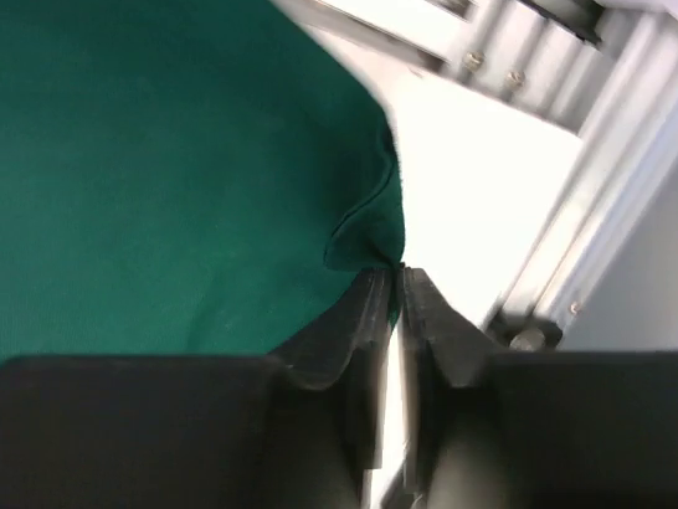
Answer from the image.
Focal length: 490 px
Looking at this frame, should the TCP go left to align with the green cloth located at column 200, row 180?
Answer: yes
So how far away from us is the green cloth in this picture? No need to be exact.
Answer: Approximately 18cm.
